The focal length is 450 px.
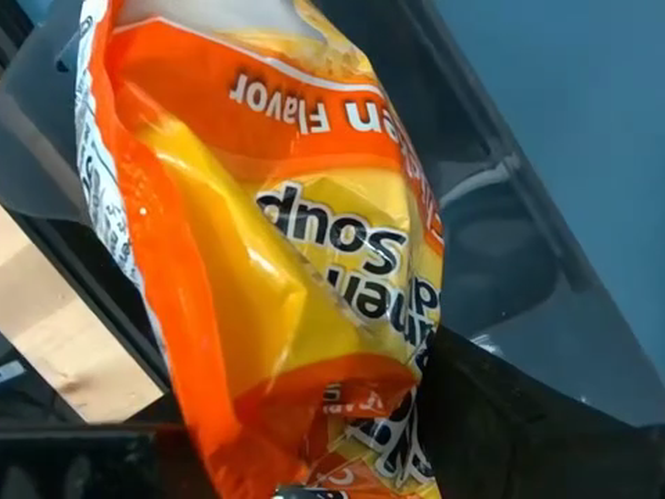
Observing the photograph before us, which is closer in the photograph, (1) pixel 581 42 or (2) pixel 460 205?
(1) pixel 581 42

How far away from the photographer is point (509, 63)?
16.6 cm

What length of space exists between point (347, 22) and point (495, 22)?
53 mm

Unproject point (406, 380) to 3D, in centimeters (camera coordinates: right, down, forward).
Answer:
(1.3, 2.2, 7.7)

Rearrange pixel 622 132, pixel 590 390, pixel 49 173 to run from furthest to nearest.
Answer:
pixel 590 390, pixel 622 132, pixel 49 173

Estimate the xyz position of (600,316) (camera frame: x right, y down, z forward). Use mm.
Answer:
(116, 29, 201)

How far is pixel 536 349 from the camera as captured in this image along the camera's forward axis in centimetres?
21.4

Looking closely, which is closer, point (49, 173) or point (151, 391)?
point (49, 173)

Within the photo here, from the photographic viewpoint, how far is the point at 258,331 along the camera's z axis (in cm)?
6.2

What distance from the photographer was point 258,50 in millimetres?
78

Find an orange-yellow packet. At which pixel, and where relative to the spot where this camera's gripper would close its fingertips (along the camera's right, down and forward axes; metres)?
[259,264], offset (-0.014, -0.018, -0.046)

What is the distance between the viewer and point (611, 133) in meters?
0.169

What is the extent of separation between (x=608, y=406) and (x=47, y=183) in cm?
25.8

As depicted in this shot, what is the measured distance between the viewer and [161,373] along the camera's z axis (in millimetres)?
253

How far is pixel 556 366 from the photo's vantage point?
8.50 inches

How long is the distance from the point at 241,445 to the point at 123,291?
0.208m

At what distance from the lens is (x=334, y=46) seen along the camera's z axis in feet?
0.283
